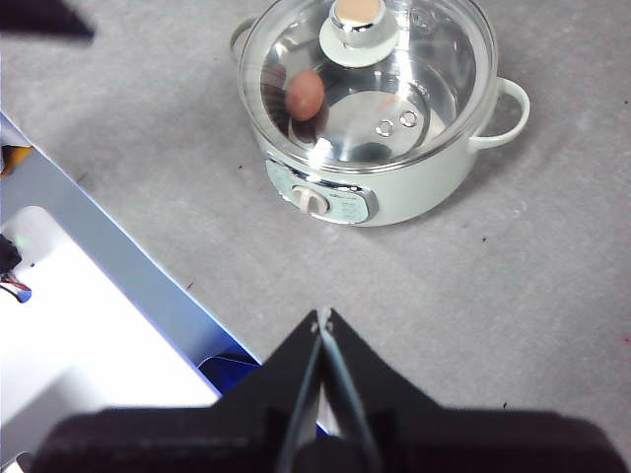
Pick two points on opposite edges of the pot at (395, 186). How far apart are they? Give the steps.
Real size ≈ 25.0 cm
Edges: (247, 113), (529, 113)
Size in pixels = 529 - 247 = 282 px
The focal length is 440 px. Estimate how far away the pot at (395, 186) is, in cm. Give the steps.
Distance from the camera = focal length · real size / size in pixels = 440 · 25.0 / 282 = 39.0 cm
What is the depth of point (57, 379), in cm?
46.7
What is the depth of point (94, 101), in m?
0.619
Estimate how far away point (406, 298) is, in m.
0.465
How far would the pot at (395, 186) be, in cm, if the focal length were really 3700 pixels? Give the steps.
Distance from the camera = focal length · real size / size in pixels = 3700 · 25.0 / 282 = 328.0 cm
